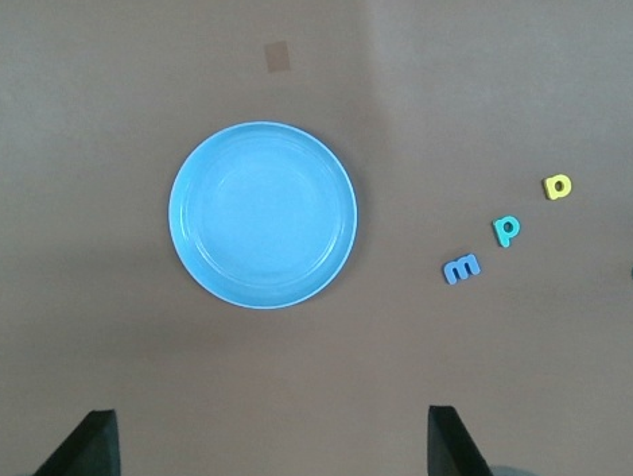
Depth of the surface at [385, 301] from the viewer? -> 583 mm
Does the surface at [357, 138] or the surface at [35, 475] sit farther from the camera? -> the surface at [357, 138]
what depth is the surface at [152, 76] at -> 543 mm
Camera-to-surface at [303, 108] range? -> 548 mm
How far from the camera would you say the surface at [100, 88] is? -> 546 mm
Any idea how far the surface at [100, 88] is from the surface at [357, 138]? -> 279 mm
